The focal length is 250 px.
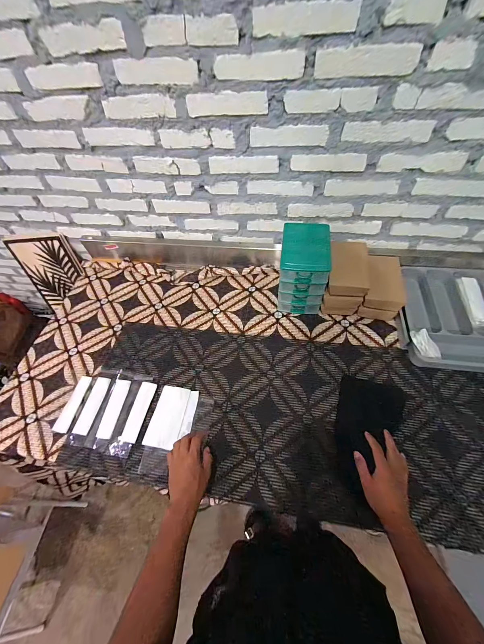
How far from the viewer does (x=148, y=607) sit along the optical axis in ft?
1.188

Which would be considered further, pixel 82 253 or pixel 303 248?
pixel 82 253

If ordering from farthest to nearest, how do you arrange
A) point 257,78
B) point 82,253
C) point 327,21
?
point 82,253 > point 257,78 > point 327,21

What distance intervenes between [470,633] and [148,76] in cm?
113.3

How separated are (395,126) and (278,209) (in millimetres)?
336

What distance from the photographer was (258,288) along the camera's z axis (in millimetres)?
925

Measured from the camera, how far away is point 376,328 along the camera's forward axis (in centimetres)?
78.8

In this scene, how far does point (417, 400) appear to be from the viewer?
2.156 ft

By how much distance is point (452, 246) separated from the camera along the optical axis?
0.804m

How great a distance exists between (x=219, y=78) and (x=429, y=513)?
103.5 cm

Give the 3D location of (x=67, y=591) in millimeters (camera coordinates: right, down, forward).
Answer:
(-831, 1285, 1200)

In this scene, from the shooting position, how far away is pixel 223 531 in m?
1.188

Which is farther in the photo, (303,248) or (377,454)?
(303,248)

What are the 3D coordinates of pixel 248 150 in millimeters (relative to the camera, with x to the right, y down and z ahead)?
(17, -457, 670)

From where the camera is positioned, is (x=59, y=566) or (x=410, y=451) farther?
(x=59, y=566)

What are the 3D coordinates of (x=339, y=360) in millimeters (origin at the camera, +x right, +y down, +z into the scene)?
(286, 113, 739)

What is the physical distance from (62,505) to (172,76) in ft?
5.875

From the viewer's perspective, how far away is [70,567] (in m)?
1.230

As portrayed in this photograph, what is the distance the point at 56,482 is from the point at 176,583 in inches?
35.43

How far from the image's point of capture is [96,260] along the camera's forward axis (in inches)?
42.21

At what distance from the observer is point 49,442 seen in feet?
2.208

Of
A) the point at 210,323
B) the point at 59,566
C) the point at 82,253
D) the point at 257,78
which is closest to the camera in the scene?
the point at 257,78

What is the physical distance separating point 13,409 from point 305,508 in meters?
0.837
